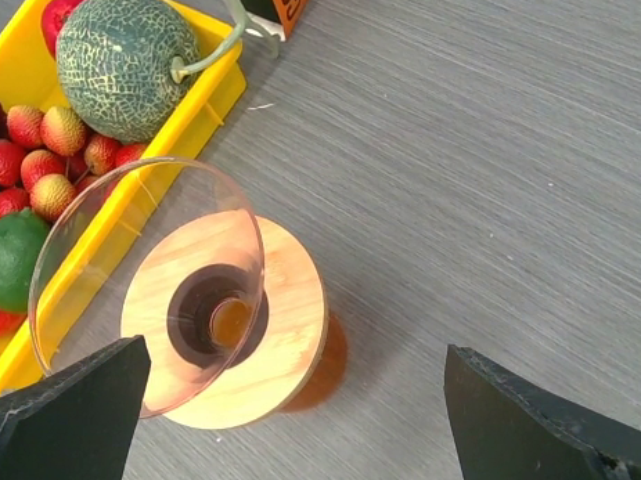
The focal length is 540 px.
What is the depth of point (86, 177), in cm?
48.5
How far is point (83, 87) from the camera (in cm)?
41.8
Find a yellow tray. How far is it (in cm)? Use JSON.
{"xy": [15, 71], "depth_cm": 54.0}
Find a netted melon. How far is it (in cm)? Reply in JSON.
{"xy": [121, 42], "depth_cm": 40.4}
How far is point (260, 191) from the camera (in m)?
0.47
